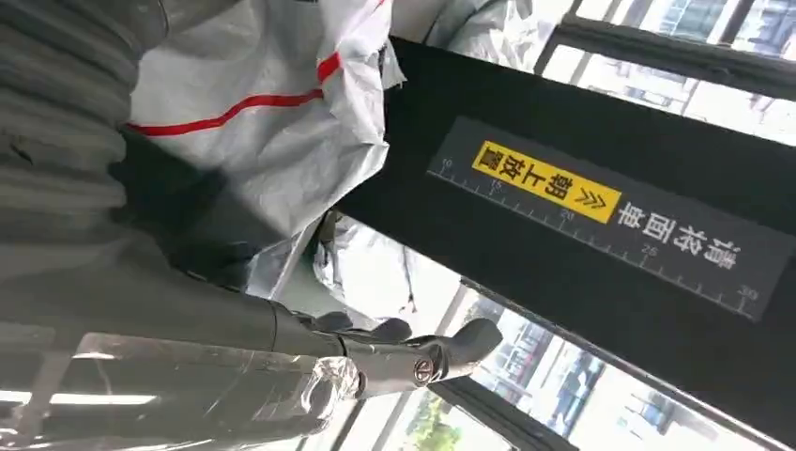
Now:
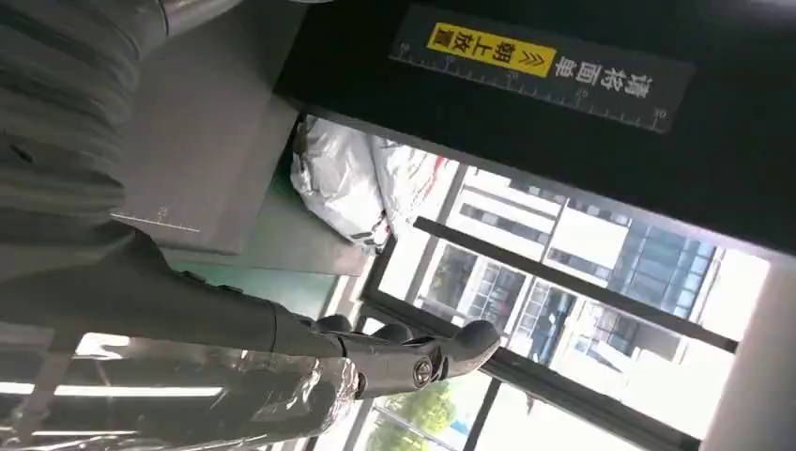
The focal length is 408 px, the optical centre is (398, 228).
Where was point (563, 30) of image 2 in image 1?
[632, 171]
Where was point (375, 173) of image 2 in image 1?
[404, 259]
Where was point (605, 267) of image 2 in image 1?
hidden
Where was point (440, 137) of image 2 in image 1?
[477, 274]
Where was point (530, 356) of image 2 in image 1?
[554, 421]
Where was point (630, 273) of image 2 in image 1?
hidden
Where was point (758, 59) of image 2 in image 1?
out of view
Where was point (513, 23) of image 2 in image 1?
[573, 155]
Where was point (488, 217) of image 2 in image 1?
hidden
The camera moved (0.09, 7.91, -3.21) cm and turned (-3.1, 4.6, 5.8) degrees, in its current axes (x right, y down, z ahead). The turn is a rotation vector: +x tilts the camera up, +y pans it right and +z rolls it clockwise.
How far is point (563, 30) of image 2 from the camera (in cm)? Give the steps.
Match in image 1: (632, 171)
Lens distortion: small
Corrected for the turn = (632, 171) rotated by (3.1, -4.6, -5.8) degrees = (585, 130)
Shift in y = 130 - 30 = 100 px
Pixels from centre = 130 - 228 = -98 px
Depth = (focal length · move down - pixels from centre · move ahead) / shift = (408 · 7.91 - (-98) · (-3.21)) / 100 = (3227.28 - 314.58) / 100 = 2912.7 / 100 = 29.1 cm
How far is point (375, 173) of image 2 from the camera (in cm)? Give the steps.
Match in image 1: (404, 259)
Lens distortion: small
Corrected for the turn = (404, 259) rotated by (3.1, -4.6, -5.8) degrees = (373, 238)
Shift in y = 238 - 173 = 65 px
Pixels from centre = 238 - 228 = 10 px
Depth = (focal length · move down - pixels from centre · move ahead) / shift = (408 · 7.91 - 10 · (-3.21)) / 65 = (3227.28 - (-32.1)) / 65 = 3259.38 / 65 = 50.1 cm
